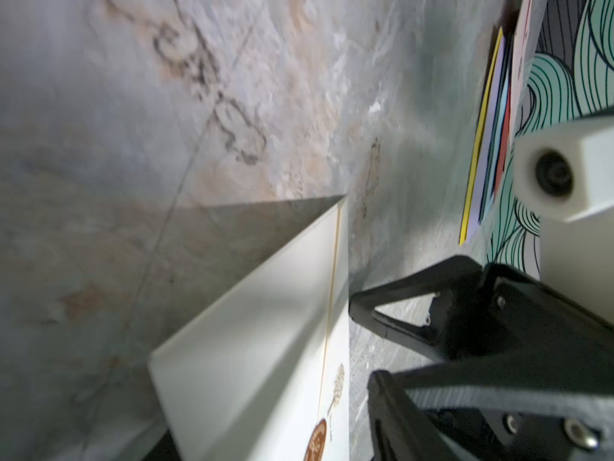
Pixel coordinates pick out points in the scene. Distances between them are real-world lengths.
A straight line from the spot at (228, 418) to the spot at (154, 182) would be 6.9 cm long.
In the depth comparison of the spot at (496, 82) and the spot at (216, 373), the closer one is the spot at (216, 373).
The photo places the spot at (154, 182) at a depth of 6.9 cm.
The range from the camera to the spot at (591, 235) is 11.2 cm.
Relative to the camera, the spot at (228, 418) sits at a depth of 7.9 cm.
For the spot at (136, 326) versus the spot at (531, 401), closer to the camera is the spot at (136, 326).
Going straight from the spot at (216, 373) to the spot at (496, 82) covers 39.0 cm.
The straight-line distance between the spot at (136, 326) and the spot at (531, 401) is 13.4 cm.
